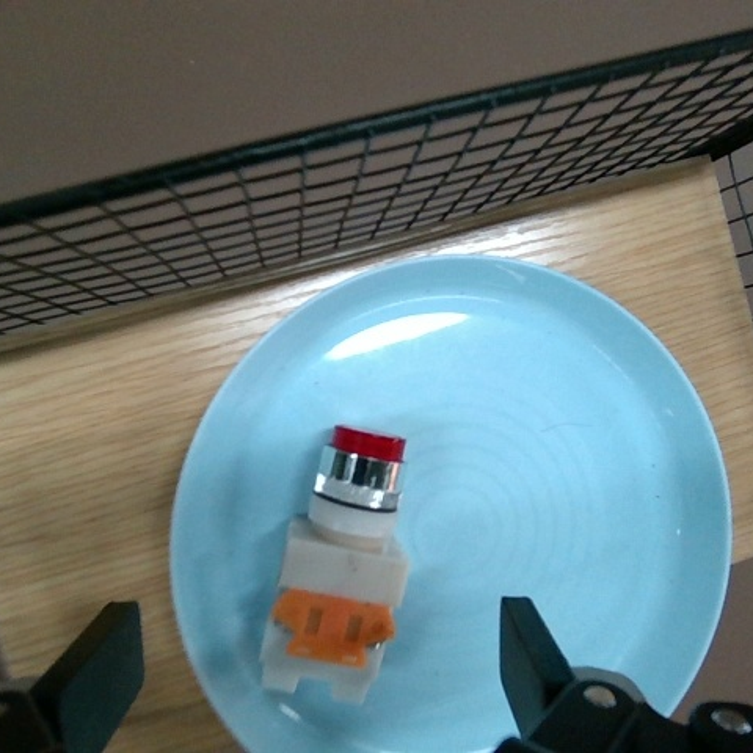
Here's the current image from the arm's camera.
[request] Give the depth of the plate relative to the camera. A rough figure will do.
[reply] About 22 centimeters
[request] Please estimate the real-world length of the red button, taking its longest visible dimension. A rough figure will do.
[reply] About 8 centimeters
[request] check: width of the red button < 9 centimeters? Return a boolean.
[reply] True
